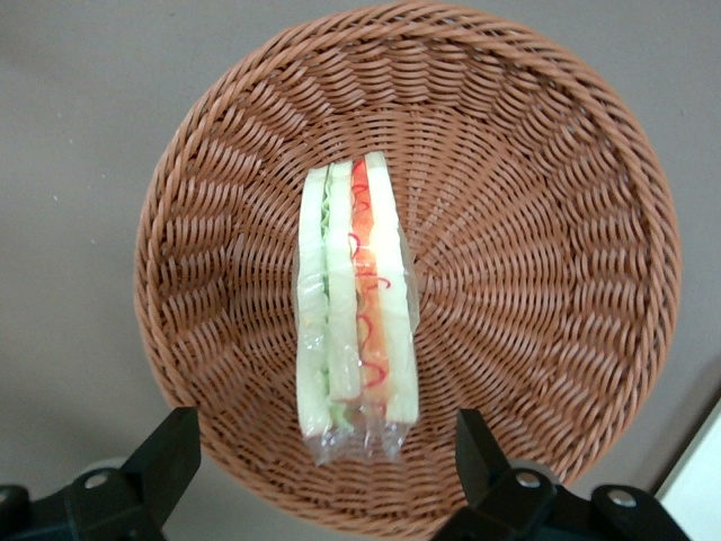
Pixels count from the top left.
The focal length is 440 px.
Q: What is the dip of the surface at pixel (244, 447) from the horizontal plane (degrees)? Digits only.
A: 56
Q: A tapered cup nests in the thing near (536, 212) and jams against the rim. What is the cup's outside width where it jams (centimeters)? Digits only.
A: 27
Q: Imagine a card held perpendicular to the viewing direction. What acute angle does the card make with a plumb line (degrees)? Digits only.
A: 82
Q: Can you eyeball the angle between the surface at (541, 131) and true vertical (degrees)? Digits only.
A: 28
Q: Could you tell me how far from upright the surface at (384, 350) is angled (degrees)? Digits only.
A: 65
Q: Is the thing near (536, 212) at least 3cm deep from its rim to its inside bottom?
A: yes
